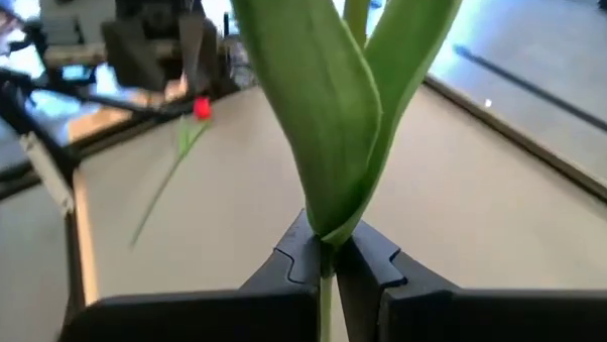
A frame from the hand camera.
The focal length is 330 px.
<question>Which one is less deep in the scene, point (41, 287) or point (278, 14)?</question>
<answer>point (278, 14)</answer>
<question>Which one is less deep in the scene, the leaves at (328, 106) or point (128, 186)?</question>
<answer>the leaves at (328, 106)</answer>
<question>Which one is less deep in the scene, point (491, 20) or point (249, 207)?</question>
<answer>point (249, 207)</answer>
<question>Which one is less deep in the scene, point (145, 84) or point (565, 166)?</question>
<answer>point (145, 84)</answer>
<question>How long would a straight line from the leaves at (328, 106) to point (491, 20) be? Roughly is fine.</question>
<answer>2.99 metres</answer>
